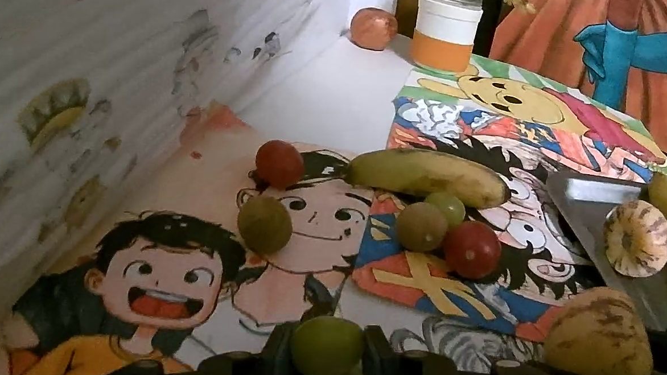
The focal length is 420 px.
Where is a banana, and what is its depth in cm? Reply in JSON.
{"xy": [418, 173], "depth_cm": 25.9}
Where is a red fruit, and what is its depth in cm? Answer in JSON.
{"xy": [472, 250], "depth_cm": 20.8}
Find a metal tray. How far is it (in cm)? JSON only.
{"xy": [583, 198], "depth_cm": 30.3}
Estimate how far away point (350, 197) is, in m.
0.267
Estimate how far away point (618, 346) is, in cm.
13.2
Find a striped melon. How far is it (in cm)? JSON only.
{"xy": [636, 229], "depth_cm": 21.5}
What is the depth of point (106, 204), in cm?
18.7
